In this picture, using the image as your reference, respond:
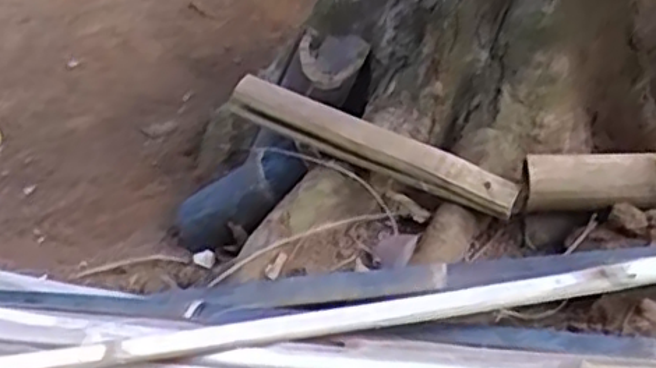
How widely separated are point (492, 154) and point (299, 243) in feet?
0.94

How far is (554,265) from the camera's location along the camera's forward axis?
860 mm

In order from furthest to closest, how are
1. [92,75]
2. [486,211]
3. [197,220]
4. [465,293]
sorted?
1. [92,75]
2. [197,220]
3. [486,211]
4. [465,293]

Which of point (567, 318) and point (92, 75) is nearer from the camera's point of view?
point (567, 318)

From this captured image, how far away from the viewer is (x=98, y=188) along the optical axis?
135.7cm

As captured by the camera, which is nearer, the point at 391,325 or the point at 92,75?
the point at 391,325

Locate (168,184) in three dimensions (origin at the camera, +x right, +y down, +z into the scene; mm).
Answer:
(-288, 1, 1404)

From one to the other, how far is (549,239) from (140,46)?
1.34 metres

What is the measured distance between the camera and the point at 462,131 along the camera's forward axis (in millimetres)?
1070

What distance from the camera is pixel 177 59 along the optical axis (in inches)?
74.77

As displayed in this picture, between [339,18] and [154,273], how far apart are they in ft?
1.53

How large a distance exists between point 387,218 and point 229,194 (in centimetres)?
25.3

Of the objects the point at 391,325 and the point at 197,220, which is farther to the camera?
the point at 197,220

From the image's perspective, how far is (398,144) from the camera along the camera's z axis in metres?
1.03

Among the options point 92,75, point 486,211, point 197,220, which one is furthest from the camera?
point 92,75

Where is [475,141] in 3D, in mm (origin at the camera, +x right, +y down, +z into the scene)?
(199, -58, 1064)

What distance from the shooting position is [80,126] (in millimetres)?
1682

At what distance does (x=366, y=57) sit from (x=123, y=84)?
33.91 inches

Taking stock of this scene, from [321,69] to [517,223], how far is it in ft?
1.23

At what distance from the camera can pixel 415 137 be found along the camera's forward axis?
1.08m

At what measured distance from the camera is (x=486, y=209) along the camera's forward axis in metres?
0.99

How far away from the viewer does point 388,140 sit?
3.389ft

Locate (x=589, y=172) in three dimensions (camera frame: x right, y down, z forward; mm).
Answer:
(318, -14, 958)
